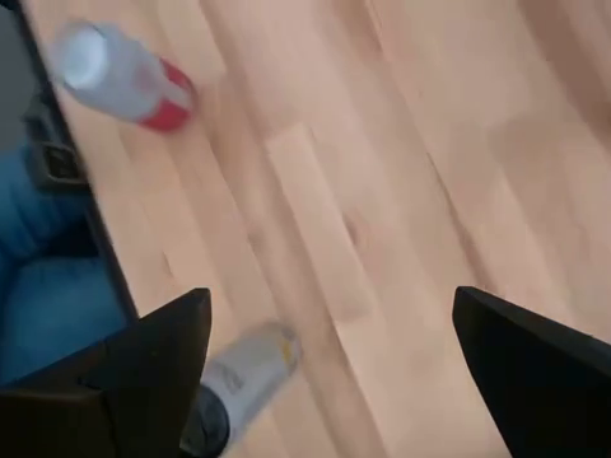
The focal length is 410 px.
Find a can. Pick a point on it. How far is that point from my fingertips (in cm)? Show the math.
Where the fingertips would meet: at (337, 301), depth ≈ 10.9 cm
Can: at (121, 80), depth ≈ 31.9 cm
Ahead = object depth - fingertip depth = 31.9 - 10.9 = 21.0 cm
Right of the fingertips ≈ -14.8 cm
Down from the fingertips ≈ -13.7 cm
Distance = sqrt(ahead^2 + right^2 + down^2) = sqrt(21.0^2 + (-14.8)^2 + (-13.7)^2) = 29.1 cm
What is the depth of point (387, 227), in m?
0.367
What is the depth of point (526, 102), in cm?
33.4
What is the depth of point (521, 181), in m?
0.336
